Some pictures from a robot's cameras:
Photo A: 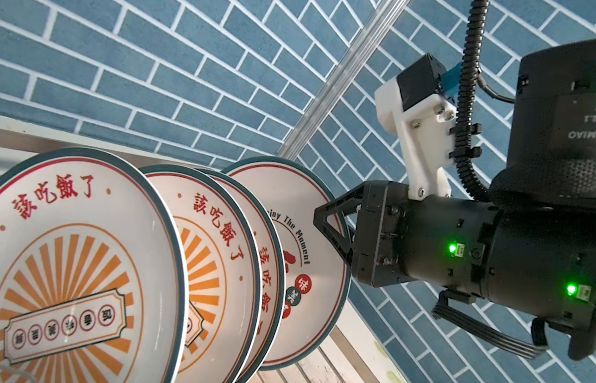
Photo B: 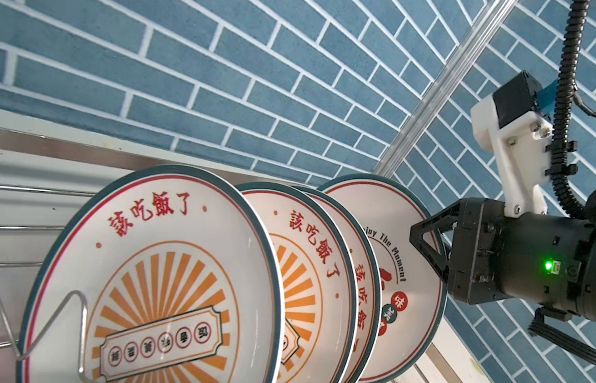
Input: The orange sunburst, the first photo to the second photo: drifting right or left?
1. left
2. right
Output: 2
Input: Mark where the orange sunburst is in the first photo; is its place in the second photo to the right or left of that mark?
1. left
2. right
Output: 2
